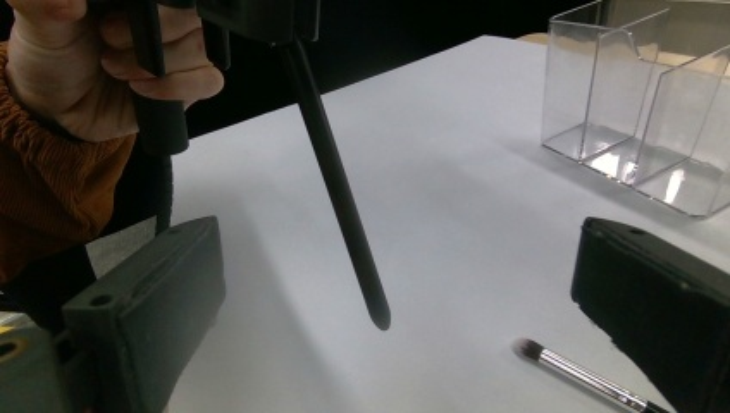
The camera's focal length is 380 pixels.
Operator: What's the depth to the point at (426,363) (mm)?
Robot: 185 mm
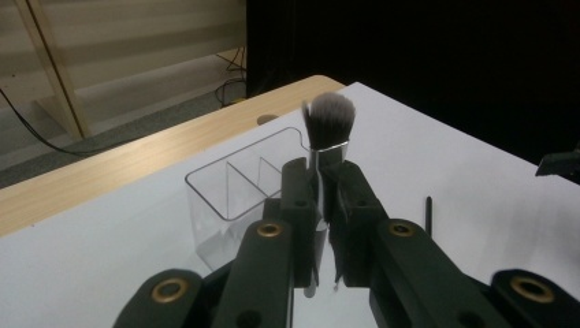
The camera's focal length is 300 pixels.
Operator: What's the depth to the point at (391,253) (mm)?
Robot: 63 mm
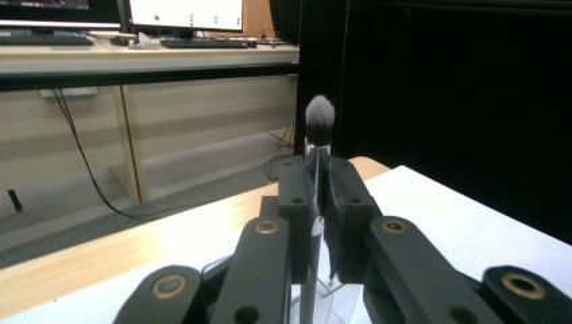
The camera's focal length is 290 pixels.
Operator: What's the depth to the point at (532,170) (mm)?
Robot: 872 mm
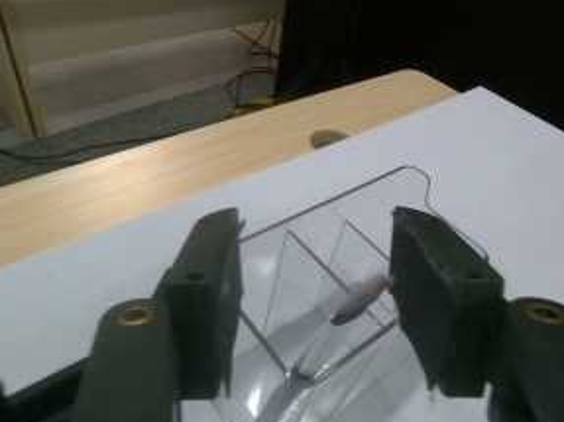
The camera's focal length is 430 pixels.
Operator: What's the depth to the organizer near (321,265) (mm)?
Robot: 174 mm
